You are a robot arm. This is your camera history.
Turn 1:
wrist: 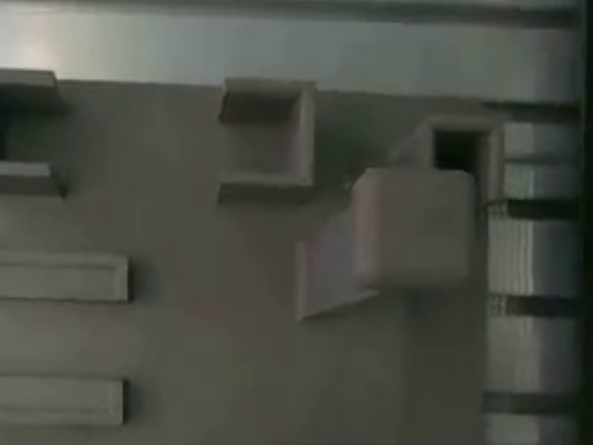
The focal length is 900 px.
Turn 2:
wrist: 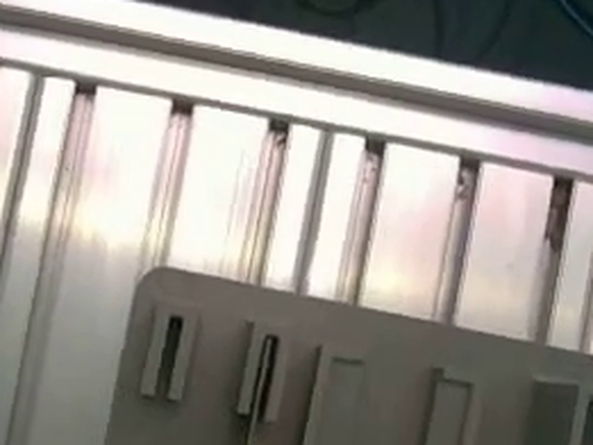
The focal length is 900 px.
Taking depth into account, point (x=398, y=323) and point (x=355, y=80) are 10.0 centimeters apart.
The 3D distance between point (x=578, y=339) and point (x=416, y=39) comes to 92.7 centimeters.
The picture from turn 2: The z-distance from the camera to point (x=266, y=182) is 37.3 centimeters.
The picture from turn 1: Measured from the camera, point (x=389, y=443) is 35.4 centimeters away.
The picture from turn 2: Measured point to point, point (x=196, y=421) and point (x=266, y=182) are 10.1 centimeters apart.
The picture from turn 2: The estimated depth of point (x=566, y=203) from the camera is 38.9 centimeters.
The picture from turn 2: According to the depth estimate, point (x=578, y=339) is 38.0 centimeters from the camera.
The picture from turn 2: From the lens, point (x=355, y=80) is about 38.0 centimeters away.
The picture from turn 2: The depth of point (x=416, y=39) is 126.1 centimeters.
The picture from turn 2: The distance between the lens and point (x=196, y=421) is 34.3 centimeters.
